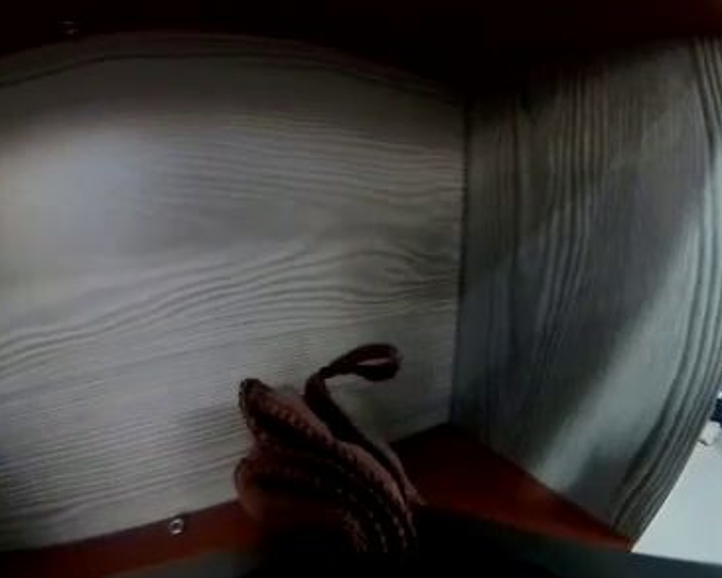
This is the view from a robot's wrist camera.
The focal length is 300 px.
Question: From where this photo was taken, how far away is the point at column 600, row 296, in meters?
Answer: Roughly 0.103 m

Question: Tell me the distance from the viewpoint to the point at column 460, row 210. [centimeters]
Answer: Roughly 17.0 cm

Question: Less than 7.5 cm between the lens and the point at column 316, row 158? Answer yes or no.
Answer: No

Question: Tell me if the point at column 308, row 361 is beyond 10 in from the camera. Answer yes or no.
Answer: No

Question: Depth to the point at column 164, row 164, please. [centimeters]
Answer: Roughly 10.3 cm

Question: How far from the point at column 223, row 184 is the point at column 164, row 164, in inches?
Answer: Roughly 0.9 in

